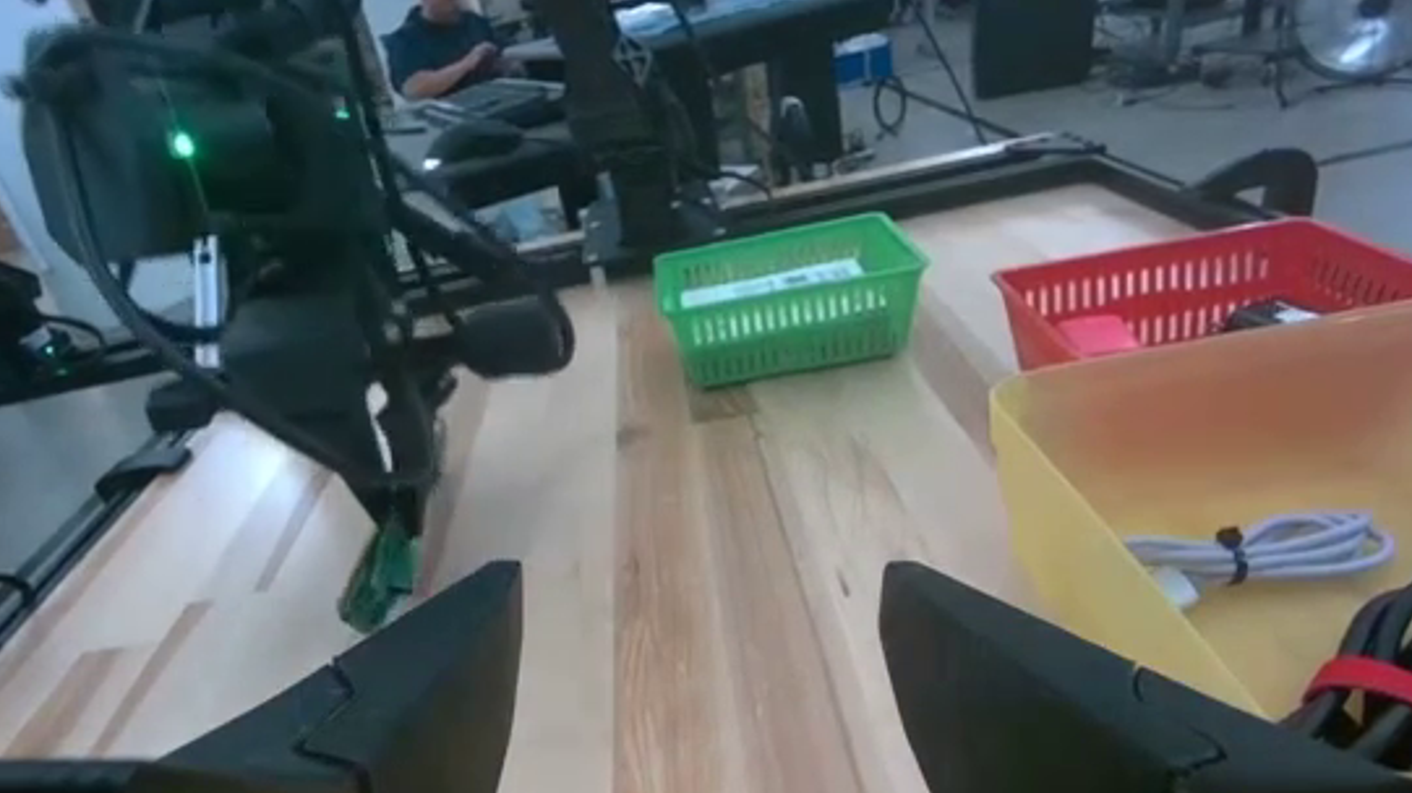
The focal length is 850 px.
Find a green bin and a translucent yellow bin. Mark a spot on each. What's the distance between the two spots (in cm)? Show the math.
Green bin: pixel (786, 301), depth ≈ 47.4 cm
Translucent yellow bin: pixel (1186, 439), depth ≈ 32.7 cm
Gap across the image ≈ 15.0 cm
Depth gap = 47.4 − 32.7 = 14.7 cm
Straight-line distance = √(gap across the image² + depth gap²) = √(15.0² + 14.7²) = 21.0 cm
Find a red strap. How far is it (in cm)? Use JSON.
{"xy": [1355, 674], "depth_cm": 22.2}
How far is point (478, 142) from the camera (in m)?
1.09
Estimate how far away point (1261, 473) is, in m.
0.33
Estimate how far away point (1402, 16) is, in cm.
324.3
